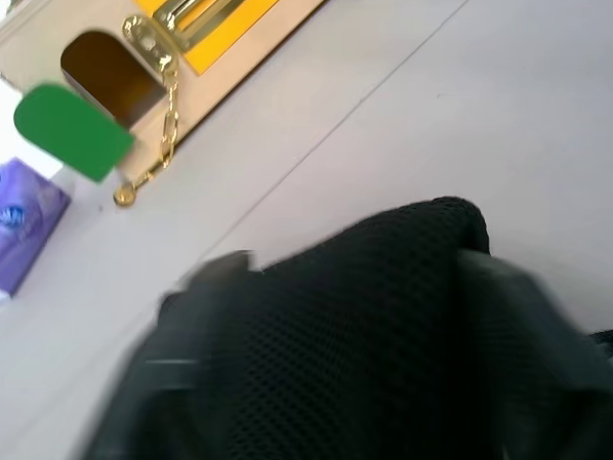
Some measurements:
<question>depth from camera for the spot at pixel x=527, y=288
Measure in cm. Just the number.</question>
<answer>7.4</answer>
<question>Can you tell how far the spot at pixel x=249, y=195 is from the camera? Measure in cm. Just the number.</question>
<answer>23.3</answer>
<question>How far away from the viewer does the spot at pixel x=431, y=243 sit? Measure in cm. Just the number.</question>
<answer>9.5</answer>
<question>Give me the direct distance from the spot at pixel x=327, y=151 to the spot at pixel x=527, y=288. Measure in cm. Just the number.</question>
<answer>15.5</answer>
